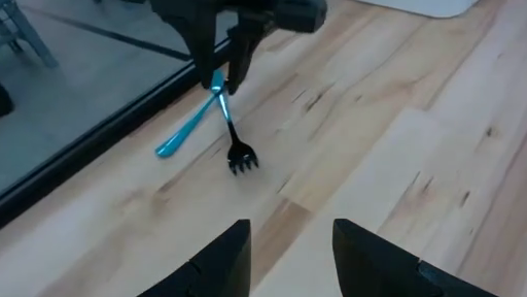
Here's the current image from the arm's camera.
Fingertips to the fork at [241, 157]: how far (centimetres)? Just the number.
20.1

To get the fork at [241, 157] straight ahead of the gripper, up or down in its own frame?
down

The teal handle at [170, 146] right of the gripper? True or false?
false

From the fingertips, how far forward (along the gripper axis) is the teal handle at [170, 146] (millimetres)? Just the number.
229

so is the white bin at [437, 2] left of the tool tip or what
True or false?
false

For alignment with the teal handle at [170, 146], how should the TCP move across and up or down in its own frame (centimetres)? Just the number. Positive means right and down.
-10.3, 3.1

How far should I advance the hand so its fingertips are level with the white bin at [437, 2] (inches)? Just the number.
13.7

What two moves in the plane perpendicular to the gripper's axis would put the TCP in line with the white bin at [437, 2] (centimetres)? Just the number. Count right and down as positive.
20.1, -11.6

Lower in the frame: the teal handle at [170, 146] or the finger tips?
the finger tips

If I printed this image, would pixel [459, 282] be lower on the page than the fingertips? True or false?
true

